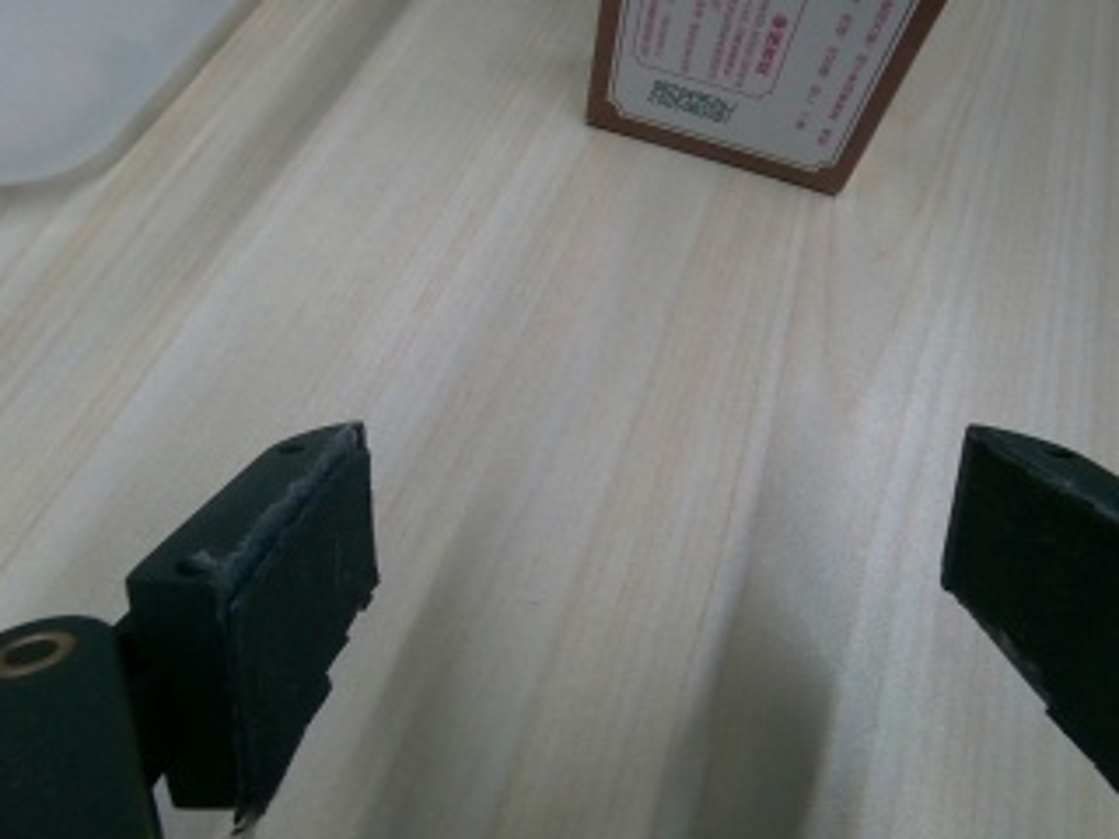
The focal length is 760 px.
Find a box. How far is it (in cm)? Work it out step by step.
Pixel: (750, 82)
Edges: (589, 97), (889, 97)
Apparent span = 889 − 589 = 300 px
Physical span ≈ 6.2 cm
Depth = focal length × physical span ÷ apparent span = 760 × 6.2 ÷ 300 = 15.7 cm
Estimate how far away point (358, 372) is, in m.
0.14
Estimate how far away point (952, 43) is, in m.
0.20
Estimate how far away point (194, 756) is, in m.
0.07
